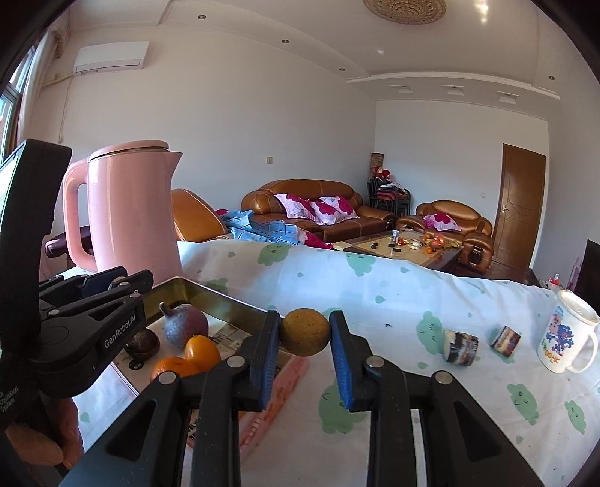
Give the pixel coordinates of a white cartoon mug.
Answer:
(566, 333)

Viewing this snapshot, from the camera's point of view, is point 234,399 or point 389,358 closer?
point 234,399

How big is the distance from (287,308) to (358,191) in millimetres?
4157

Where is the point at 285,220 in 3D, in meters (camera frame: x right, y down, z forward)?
(-0.163, -0.358, 2.176)

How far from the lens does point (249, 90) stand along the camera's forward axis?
2.196 meters

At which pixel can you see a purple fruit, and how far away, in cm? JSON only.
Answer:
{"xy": [186, 326], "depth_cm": 19.7}

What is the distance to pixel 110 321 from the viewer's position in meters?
0.078

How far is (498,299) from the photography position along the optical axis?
0.258m

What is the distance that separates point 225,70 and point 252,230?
216.2 cm

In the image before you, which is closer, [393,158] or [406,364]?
[406,364]

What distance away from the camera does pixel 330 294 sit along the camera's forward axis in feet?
1.044

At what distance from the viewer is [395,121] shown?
374.0 cm

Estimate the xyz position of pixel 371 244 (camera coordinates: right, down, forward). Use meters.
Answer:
(0.535, -0.110, 1.754)

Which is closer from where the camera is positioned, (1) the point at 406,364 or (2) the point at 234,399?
(2) the point at 234,399

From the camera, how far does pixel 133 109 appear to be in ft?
4.631

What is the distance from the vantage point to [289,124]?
2.752 m

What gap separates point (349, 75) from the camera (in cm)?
296.4

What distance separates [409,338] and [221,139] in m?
2.630

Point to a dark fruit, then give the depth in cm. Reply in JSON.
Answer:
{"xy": [142, 344], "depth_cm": 17.9}

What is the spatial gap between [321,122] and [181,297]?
3593 millimetres
